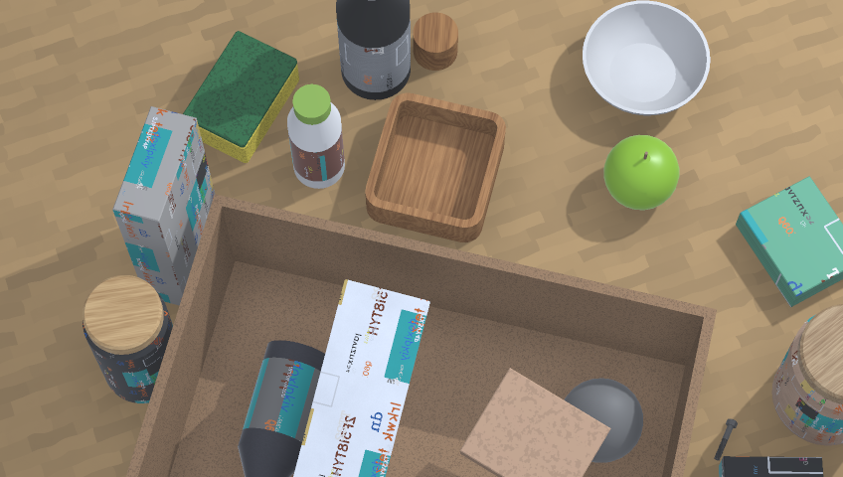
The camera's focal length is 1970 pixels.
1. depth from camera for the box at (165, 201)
About 1.47 m.
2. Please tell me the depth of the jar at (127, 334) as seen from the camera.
About 1.48 m.
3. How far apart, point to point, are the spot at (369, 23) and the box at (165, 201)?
About 0.24 m.
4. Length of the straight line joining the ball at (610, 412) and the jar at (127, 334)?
About 0.38 m.
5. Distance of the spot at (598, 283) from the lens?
About 1.51 m.
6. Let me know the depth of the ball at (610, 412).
About 1.53 m.
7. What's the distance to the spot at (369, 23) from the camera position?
About 1.59 m.
